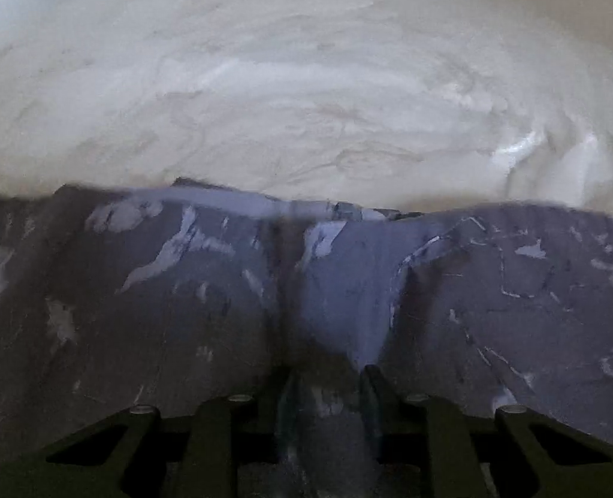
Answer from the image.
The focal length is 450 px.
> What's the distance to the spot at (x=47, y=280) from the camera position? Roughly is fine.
Around 14 centimetres.
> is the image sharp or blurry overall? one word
Blurry
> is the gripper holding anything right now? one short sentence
No, the fingers look open with nothing clearly gripped between them.
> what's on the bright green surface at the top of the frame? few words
It's whitish, not green; nothing clear on it
